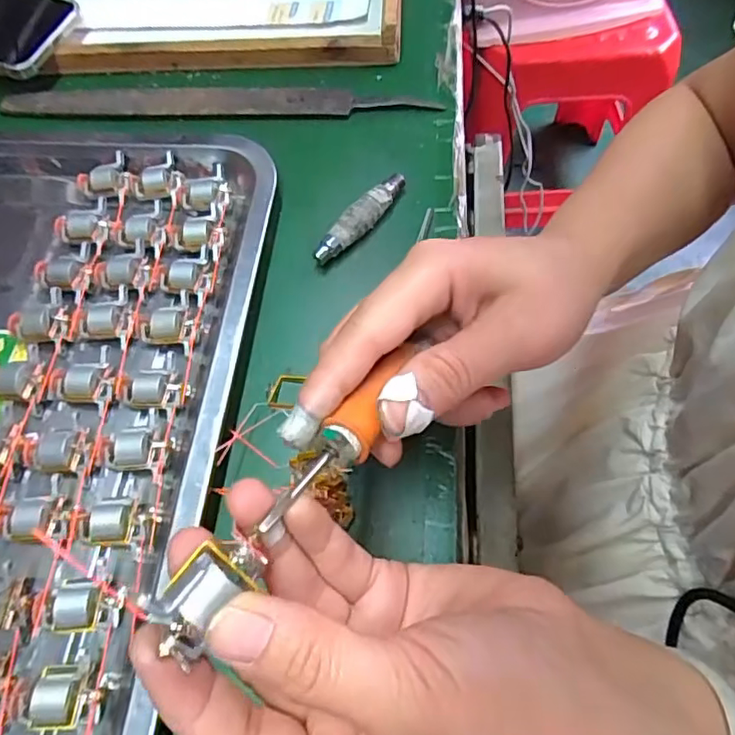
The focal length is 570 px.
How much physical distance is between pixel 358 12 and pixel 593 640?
16.22 inches

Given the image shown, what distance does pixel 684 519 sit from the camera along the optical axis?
0.328 metres

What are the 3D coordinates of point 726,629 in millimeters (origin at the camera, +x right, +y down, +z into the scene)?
(186, 132, 326)

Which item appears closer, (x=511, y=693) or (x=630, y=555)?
(x=511, y=693)

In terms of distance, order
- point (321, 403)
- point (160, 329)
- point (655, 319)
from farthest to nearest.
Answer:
point (655, 319), point (160, 329), point (321, 403)

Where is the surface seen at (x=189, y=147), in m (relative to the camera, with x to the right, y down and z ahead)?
(-0.110, -0.137, 0.328)

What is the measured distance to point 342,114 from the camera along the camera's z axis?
34.7 cm

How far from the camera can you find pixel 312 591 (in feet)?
0.613

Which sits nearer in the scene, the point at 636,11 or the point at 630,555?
the point at 630,555

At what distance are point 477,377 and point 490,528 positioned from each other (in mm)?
132

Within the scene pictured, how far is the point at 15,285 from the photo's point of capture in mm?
316

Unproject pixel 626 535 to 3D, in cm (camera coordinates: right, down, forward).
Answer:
(15.7, 9.8, 37.0)

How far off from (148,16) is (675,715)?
0.518 metres

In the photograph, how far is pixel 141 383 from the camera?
27.5 cm

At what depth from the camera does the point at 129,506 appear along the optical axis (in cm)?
25.6

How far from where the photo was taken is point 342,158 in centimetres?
33.8

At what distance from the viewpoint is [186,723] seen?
0.160 meters

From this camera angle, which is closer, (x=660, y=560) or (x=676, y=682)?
(x=676, y=682)

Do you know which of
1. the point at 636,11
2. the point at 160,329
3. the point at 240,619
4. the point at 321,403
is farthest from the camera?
the point at 636,11

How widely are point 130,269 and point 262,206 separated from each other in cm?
7.9

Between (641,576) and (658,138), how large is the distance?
0.819ft

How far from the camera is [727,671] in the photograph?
335 millimetres

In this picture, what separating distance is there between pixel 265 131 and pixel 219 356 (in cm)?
16.4
